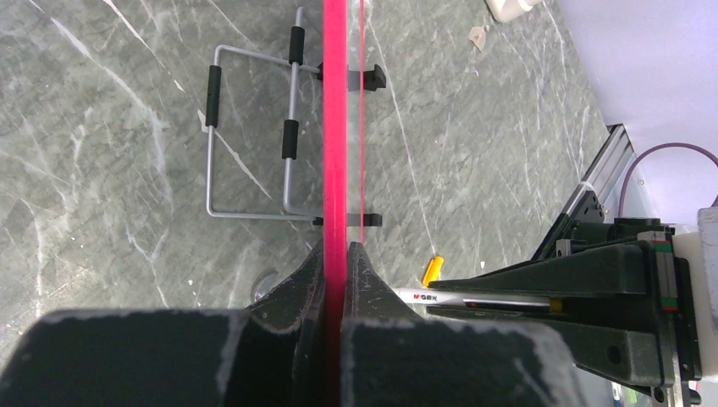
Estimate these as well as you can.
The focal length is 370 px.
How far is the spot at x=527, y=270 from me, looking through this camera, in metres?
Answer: 0.202 metres
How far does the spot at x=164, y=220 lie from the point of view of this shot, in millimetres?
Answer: 300 millimetres
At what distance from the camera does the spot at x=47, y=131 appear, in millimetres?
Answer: 261 millimetres
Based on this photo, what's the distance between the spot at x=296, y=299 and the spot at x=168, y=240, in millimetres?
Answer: 259 millimetres
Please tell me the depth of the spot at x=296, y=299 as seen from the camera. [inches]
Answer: 3.4 inches
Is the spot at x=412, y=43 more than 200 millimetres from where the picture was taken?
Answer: yes
